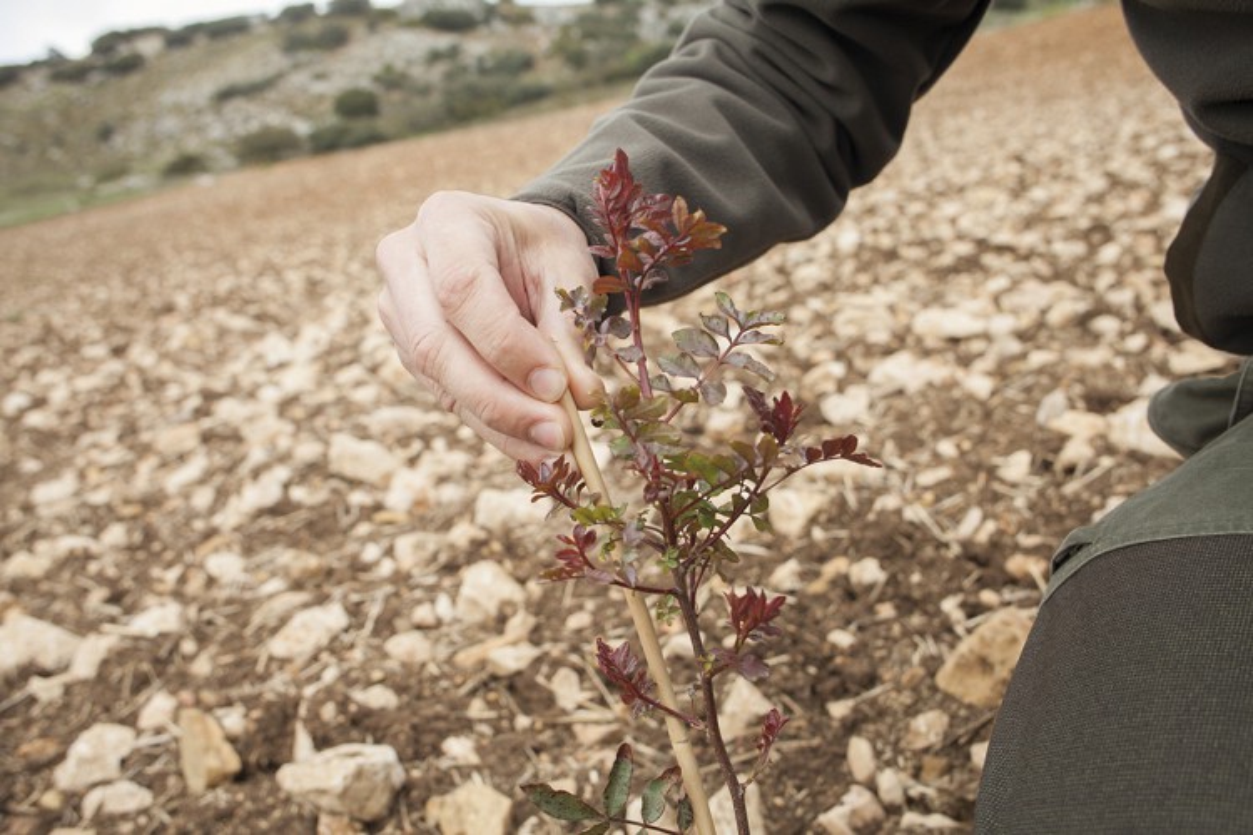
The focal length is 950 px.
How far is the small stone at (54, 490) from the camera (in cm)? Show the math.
Opposite edges: (30, 501), (78, 479)
True size ≈ 16.6 cm
Size in pixels = sqrt((78 - 30)^2 + (501 - 479)^2) = 53 px
Distance from the camera = focal length * true size / size in pixels = 950 * 16.6 / 53 = 297.5 cm
